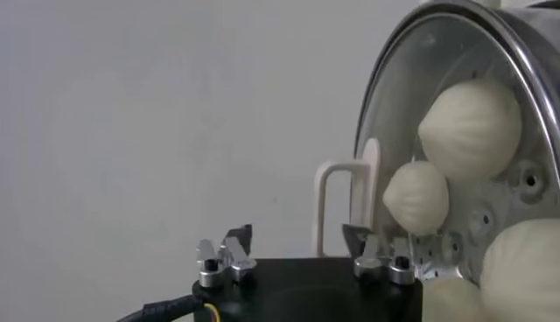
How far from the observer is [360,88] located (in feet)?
1.728

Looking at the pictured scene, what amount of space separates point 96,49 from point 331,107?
443 mm

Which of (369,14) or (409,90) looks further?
(369,14)

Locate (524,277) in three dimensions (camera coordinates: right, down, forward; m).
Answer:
(0.110, 0.052, 0.129)

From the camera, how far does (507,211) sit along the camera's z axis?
205mm

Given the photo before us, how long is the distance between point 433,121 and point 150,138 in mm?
486

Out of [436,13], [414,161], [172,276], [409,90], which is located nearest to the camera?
[436,13]

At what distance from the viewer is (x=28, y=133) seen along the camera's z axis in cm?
54.0

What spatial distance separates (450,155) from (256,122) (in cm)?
37.1

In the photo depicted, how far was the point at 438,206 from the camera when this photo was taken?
0.880 ft

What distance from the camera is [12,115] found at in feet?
1.759

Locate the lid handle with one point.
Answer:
(344,206)

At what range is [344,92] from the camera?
0.526 metres

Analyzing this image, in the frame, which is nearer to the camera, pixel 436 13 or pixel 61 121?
pixel 436 13

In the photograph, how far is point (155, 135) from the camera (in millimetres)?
536

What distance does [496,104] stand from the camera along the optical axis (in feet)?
0.630

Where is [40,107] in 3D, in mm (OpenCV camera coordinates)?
(-455, -106, 534)

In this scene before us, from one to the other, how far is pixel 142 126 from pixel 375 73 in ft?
1.428
